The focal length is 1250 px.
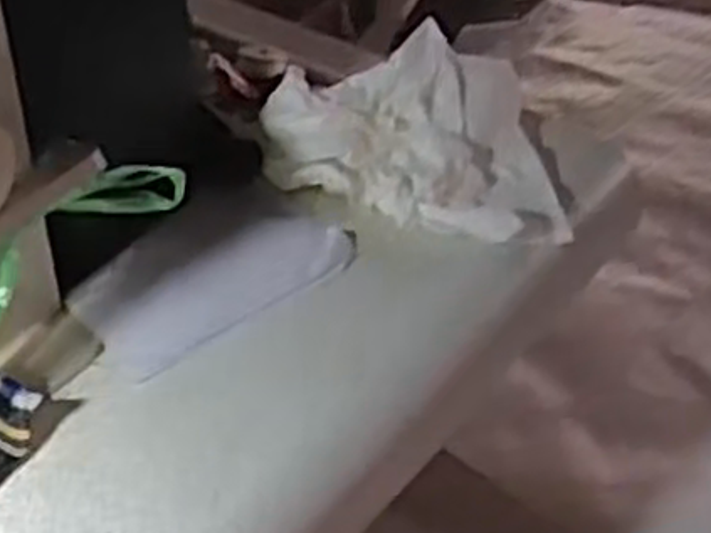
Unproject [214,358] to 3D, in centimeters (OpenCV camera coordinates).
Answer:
(-5.1, 3.3, 45.1)

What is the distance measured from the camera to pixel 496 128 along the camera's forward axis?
0.539 m

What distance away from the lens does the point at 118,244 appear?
49.4 centimetres

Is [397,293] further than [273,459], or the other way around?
[397,293]

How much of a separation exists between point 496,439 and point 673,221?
0.203 meters

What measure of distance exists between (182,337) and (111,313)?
0.102 feet

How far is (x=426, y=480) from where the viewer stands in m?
0.650

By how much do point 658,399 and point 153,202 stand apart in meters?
0.337

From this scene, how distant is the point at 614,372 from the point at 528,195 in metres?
0.200

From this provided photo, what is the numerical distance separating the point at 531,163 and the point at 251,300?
0.139 m

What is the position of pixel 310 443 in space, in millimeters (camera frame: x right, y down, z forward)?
(-16, 60, 426)

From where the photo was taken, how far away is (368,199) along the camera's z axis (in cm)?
50.4

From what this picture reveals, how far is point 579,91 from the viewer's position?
2.959 feet

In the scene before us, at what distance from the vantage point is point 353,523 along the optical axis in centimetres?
42.8

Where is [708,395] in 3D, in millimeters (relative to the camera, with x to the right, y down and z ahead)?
(182, 67, 651)

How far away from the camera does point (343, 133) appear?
1.681ft

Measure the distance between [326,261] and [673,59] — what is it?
564 mm

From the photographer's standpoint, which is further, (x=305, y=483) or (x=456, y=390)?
(x=456, y=390)

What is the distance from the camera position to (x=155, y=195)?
0.435m

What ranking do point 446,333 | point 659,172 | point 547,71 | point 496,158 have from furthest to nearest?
point 547,71
point 659,172
point 496,158
point 446,333

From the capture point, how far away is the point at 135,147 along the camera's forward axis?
0.483 meters

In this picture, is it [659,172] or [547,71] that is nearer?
[659,172]

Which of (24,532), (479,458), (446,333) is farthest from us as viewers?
(479,458)
